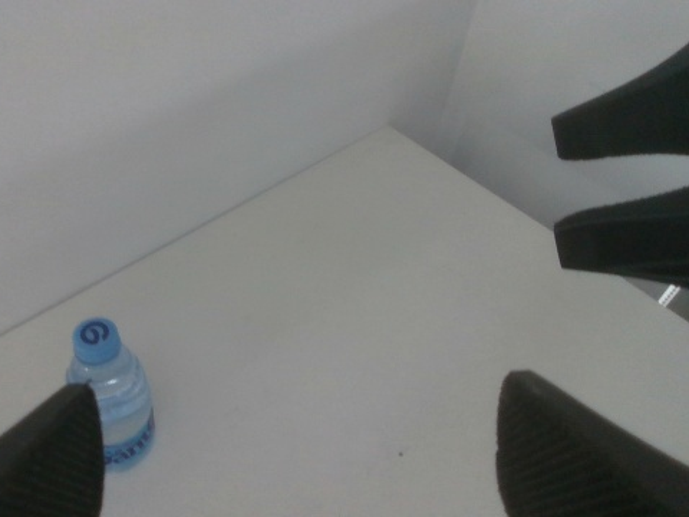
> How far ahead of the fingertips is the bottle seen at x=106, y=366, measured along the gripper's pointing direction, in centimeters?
31.1 cm along the approach axis.
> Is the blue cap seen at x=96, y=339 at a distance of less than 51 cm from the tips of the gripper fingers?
Yes
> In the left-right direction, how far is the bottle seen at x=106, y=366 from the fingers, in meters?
I'd say 0.127 m to the left.
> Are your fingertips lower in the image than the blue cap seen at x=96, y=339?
Yes.
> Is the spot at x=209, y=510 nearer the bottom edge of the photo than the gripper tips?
Yes.
